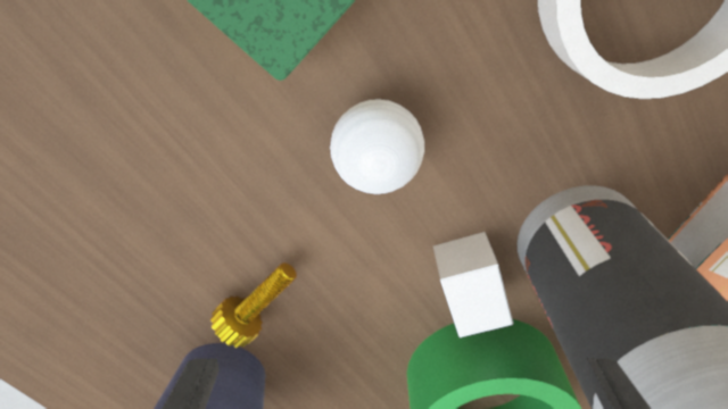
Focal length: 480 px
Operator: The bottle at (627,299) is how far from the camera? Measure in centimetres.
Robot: 18.6 cm
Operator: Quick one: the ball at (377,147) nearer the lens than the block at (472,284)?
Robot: yes
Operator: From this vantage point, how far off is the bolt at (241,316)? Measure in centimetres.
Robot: 27.6 cm
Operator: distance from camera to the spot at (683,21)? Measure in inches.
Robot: 8.5 in
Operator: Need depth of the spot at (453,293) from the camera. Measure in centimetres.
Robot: 25.2 cm
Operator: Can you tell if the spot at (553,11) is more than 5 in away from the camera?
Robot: yes
